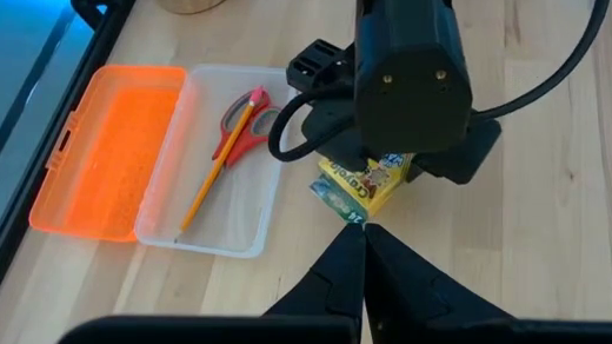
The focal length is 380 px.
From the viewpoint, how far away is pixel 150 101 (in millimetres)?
503

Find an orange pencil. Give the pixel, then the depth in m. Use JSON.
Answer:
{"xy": [210, 179], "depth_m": 0.422}

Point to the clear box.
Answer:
(257,227)

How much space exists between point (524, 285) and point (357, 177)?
18.2cm

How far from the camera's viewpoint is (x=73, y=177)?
1.545ft

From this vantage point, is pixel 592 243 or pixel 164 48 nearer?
pixel 592 243

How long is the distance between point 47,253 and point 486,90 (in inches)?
20.87

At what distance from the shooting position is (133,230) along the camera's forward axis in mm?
401

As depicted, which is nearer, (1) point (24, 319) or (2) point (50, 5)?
(1) point (24, 319)

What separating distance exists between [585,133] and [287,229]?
1.068 ft

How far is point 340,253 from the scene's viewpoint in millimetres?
83

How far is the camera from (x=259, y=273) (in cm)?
38.7

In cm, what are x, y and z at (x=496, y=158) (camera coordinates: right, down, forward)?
(19.8, -1.4, 38.6)

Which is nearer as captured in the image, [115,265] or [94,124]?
[115,265]

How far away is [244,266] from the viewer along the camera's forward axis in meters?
0.39

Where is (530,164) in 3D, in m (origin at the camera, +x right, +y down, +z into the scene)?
(0.230, -0.008, 0.376)

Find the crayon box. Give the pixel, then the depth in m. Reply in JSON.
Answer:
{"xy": [363, 186], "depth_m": 0.363}

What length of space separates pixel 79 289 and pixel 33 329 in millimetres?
58

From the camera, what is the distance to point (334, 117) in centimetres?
26.9

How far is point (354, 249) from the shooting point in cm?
8.6
